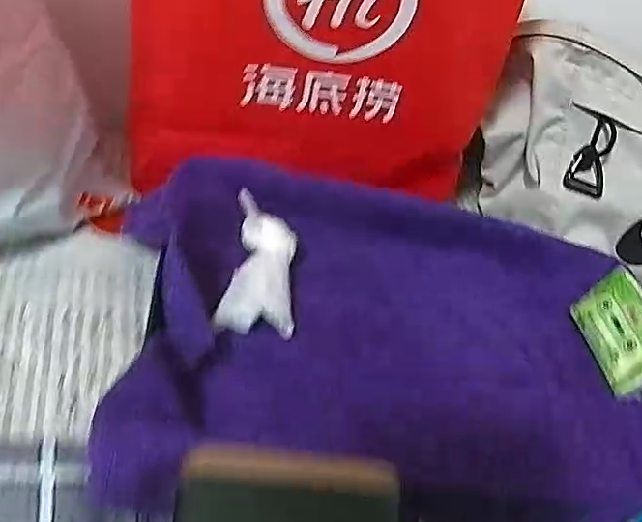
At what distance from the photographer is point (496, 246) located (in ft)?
1.346

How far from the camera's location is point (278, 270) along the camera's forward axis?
32.9 cm

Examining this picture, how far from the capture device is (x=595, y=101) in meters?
0.406

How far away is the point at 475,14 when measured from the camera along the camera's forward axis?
0.336 meters

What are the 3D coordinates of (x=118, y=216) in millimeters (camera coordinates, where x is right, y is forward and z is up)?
(-126, 365, 32)

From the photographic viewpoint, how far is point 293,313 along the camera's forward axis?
326 millimetres

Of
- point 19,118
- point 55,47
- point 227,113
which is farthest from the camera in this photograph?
point 227,113

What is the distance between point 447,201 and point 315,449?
0.785ft

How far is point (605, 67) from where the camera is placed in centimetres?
39.7

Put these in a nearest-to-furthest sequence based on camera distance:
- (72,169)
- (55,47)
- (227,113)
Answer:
1. (55,47)
2. (72,169)
3. (227,113)

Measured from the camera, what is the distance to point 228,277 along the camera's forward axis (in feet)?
1.110

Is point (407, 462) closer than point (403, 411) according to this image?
Yes

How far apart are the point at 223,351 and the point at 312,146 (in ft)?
0.516

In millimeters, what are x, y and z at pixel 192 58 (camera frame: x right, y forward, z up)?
(-69, 330, 122)

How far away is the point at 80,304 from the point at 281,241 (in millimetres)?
119

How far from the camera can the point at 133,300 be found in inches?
12.44

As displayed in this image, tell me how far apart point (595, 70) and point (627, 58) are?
0.032 meters

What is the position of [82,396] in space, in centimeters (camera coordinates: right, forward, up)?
(-11.3, 26.1, -6.2)

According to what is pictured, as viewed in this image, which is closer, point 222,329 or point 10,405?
point 10,405

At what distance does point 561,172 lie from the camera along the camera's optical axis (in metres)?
0.418

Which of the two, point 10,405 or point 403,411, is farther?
point 403,411

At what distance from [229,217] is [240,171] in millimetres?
33
